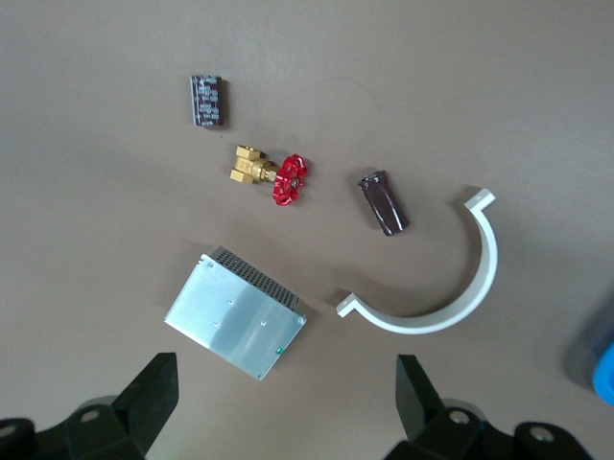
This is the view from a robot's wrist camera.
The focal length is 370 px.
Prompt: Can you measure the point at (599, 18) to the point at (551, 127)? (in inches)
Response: approximately 3.7 inches

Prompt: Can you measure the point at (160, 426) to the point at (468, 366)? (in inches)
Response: approximately 15.5 inches

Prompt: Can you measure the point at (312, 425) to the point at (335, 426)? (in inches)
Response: approximately 1.2 inches

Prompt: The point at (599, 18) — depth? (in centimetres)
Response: approximately 32.8 centimetres

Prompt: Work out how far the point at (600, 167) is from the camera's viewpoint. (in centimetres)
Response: approximately 36.0 centimetres

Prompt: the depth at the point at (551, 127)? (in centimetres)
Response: approximately 35.5 centimetres

